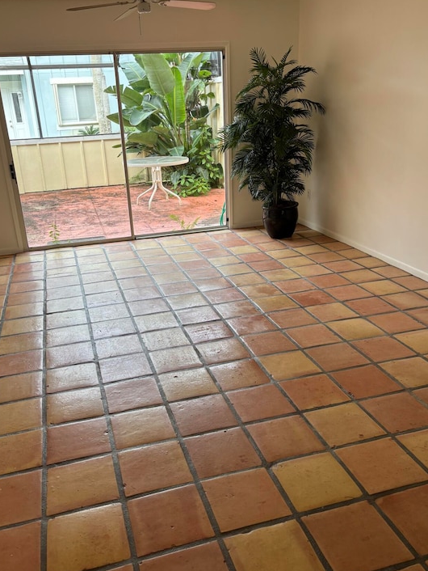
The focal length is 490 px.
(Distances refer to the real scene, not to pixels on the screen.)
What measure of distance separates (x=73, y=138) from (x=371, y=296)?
5449 millimetres

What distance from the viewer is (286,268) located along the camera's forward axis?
15.4 ft

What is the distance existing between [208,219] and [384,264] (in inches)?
127

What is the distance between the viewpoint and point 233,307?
3.82 m

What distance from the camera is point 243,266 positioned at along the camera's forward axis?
188 inches

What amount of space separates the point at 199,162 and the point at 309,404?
651cm

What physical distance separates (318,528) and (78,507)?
95 centimetres

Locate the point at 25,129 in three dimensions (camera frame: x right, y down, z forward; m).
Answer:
(-2.58, -2.13, 6.78)

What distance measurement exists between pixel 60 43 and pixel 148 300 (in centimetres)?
293

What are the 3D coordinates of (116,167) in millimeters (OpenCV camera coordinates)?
(-1571, -1906, 8004)

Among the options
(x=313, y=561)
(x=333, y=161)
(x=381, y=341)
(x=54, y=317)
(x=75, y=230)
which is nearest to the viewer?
(x=313, y=561)

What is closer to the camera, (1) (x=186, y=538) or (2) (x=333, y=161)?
(1) (x=186, y=538)

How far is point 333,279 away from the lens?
436cm

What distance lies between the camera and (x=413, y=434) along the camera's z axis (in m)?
2.31

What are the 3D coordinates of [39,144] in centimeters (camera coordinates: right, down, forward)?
(-263, -212, 746)

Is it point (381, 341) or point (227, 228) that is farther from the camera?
point (227, 228)

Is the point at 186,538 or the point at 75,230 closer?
the point at 186,538

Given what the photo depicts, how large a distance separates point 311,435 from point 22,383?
170 centimetres

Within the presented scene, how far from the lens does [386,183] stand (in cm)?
458

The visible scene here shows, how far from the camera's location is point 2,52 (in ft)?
16.2

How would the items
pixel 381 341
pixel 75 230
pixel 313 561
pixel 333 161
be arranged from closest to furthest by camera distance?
pixel 313 561 → pixel 381 341 → pixel 333 161 → pixel 75 230

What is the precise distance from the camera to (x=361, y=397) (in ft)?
8.59

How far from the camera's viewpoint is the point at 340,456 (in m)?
2.19
